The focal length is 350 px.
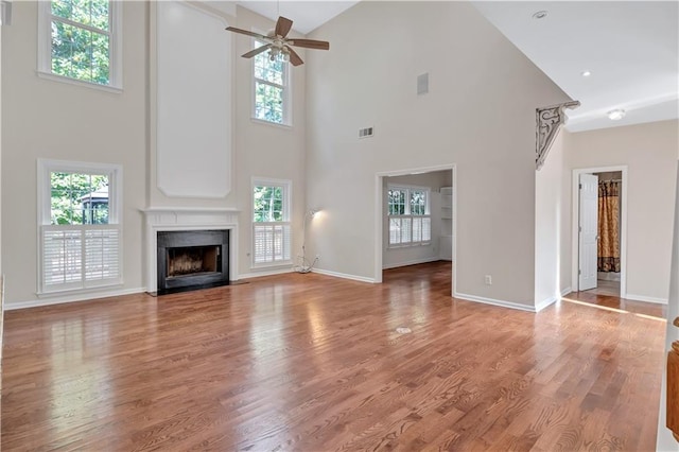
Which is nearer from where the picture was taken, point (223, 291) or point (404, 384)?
point (404, 384)

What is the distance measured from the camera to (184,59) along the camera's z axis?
6.30m

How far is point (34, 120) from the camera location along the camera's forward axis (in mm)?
5000

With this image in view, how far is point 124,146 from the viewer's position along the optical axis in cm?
580

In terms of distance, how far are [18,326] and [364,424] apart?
435 centimetres

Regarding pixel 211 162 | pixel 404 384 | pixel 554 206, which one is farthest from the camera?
pixel 211 162

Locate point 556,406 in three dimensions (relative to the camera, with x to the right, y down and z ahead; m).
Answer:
(1.48, 1.24, 2.42)

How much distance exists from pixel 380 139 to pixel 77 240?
524cm

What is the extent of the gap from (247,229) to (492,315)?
16.1 feet

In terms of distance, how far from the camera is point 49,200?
5152mm

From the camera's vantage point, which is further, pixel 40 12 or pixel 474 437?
pixel 40 12

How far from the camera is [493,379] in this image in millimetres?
2822

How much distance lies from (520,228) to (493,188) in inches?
27.1

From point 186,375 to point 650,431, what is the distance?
128 inches

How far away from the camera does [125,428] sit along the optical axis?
85.7 inches

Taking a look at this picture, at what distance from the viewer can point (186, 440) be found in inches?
80.9

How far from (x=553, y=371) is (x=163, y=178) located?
6100 mm

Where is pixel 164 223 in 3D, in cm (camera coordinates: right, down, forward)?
(-299, -5, 608)

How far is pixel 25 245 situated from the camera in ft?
16.2

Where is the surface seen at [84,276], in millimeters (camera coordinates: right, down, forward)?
(-3901, 771, 5418)

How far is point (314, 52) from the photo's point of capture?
802cm

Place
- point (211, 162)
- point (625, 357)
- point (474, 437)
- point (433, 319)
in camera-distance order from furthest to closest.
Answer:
point (211, 162) > point (433, 319) > point (625, 357) > point (474, 437)

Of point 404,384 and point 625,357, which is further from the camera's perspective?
point 625,357
